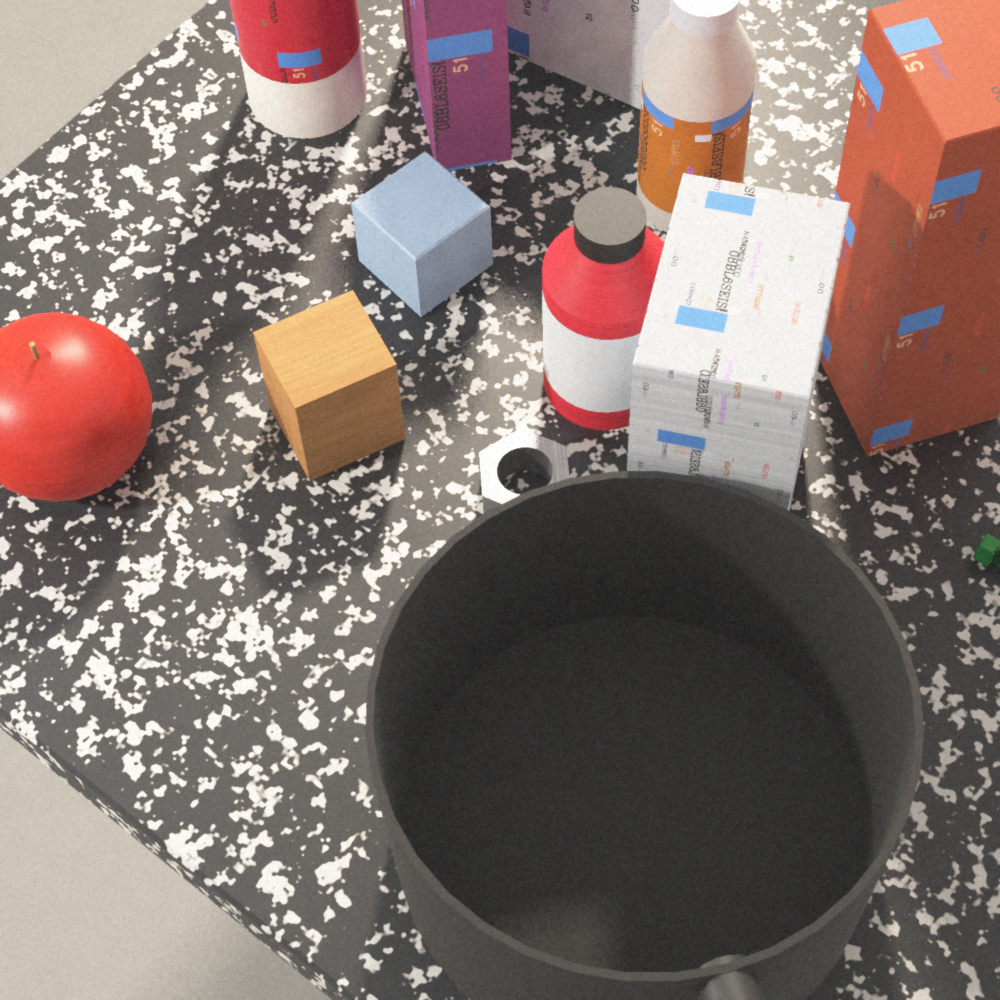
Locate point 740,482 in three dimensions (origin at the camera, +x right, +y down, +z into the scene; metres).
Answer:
(0.093, -0.007, 0.792)

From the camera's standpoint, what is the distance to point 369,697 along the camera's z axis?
743 mm

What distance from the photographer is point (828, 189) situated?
1.000 m

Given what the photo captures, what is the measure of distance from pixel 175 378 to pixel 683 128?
0.260 metres

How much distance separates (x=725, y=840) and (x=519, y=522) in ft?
0.516

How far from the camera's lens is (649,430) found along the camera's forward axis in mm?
777

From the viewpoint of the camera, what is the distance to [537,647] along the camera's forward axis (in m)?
0.874

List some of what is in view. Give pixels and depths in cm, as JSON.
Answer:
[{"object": "pot", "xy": [641, 744], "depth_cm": 85.1}, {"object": "box", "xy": [735, 335], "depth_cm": 74.7}]

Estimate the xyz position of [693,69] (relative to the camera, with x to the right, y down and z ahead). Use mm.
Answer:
(84, -188, 897)

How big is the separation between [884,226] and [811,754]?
0.217 meters

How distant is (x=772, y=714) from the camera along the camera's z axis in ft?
2.809

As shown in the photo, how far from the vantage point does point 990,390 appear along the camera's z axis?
0.907 meters

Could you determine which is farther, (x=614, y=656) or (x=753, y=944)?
(x=614, y=656)

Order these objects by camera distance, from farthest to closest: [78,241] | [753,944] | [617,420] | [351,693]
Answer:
[78,241] → [617,420] → [351,693] → [753,944]

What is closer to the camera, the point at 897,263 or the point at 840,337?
the point at 897,263

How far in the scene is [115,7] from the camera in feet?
6.524

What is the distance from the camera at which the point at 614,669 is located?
86.8cm

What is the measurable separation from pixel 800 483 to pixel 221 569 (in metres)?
0.260
